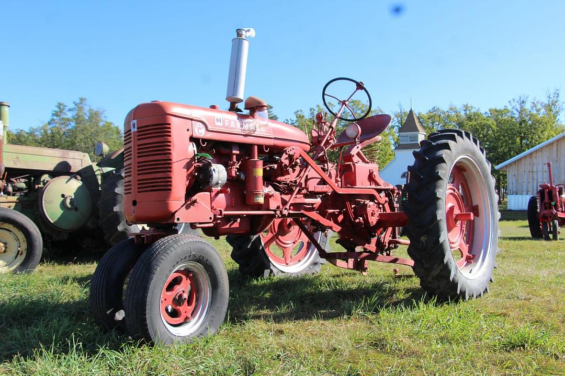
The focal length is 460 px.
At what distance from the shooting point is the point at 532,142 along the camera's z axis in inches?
1571

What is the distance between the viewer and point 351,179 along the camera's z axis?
202 inches

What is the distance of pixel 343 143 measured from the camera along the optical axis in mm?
5168

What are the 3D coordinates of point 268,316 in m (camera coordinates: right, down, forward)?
(-0.12, 1.13, 4.02)

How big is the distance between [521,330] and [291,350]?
1.71 metres

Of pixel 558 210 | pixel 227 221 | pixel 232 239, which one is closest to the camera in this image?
pixel 227 221

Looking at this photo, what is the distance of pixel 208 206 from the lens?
11.8 feet

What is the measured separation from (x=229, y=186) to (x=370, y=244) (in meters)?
2.06

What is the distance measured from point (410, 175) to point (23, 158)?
6.88m

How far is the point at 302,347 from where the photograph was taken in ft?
10.3

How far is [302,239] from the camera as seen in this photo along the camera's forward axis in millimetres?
6355

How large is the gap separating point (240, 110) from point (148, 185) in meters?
1.14

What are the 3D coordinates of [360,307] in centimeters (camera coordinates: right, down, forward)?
(70, 108, 413)

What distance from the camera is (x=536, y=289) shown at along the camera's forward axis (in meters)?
4.90

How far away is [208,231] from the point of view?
397 centimetres

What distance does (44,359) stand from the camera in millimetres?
2873

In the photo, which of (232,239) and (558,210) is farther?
(558,210)

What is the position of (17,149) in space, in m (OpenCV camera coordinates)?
(-4.65, -0.67, 8.05)

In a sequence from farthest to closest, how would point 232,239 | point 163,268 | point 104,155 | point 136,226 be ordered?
point 104,155, point 136,226, point 232,239, point 163,268

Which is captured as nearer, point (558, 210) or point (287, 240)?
point (287, 240)

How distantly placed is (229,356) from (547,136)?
44.7 meters

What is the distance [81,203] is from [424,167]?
5.85 m

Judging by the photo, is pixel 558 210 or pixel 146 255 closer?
pixel 146 255
